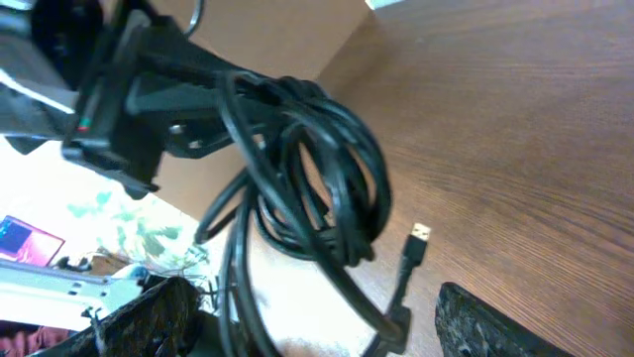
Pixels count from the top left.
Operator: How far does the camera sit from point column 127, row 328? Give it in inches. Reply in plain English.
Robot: The z-distance from the camera to point column 127, row 328 is 2.6 in.
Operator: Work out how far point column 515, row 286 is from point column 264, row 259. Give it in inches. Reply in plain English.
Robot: Measured in 3D, the distance from point column 515, row 286 to point column 264, row 259 is 16.0 in.
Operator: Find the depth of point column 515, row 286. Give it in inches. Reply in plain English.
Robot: From the lens, point column 515, row 286 is about 10.4 in away.
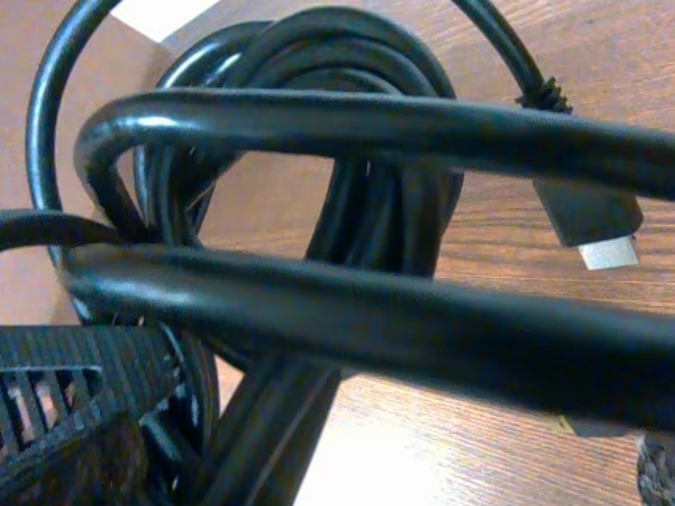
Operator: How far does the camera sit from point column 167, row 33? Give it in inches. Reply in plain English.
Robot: The z-distance from the camera to point column 167, row 33 is 36.8 in.
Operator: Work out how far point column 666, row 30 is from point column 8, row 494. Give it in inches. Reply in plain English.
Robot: Measured in 3D, the distance from point column 666, row 30 to point column 8, row 494 is 12.4 in.
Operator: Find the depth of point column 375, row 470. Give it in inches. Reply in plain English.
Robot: From the lens, point column 375, row 470 is about 11.6 in away.
